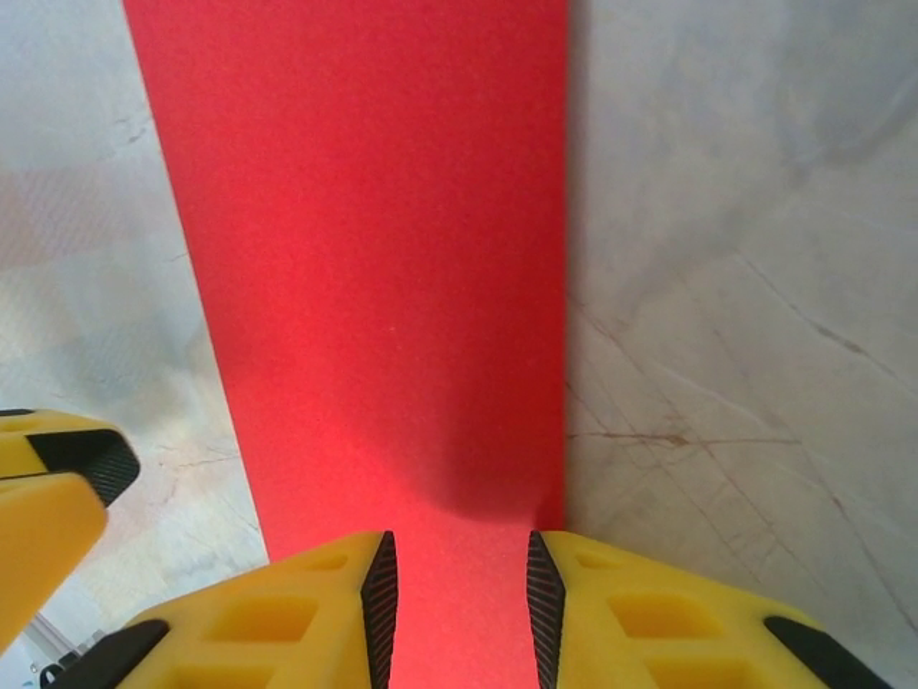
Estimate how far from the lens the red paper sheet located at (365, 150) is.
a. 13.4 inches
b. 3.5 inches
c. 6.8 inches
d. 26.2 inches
b
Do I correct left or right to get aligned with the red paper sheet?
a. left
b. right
a
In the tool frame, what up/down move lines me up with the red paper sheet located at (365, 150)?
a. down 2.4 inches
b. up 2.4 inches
b
